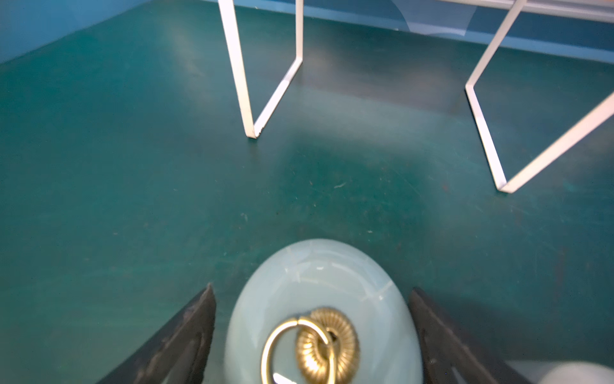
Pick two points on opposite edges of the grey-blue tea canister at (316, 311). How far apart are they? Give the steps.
Physical span ~ 6.7 cm
Edges: (232, 311), (408, 311)
Span in the image = 408 - 232 = 176 px
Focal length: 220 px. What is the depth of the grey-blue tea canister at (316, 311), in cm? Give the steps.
Distance from the camera = focal length * physical span / span in the image = 220 * 6.7 / 176 = 8.4 cm
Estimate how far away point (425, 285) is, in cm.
18.0
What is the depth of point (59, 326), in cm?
15.3
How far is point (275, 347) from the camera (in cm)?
7.2
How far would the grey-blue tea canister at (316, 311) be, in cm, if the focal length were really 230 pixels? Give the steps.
Distance from the camera = focal length * physical span / span in the image = 230 * 6.7 / 176 = 8.8 cm
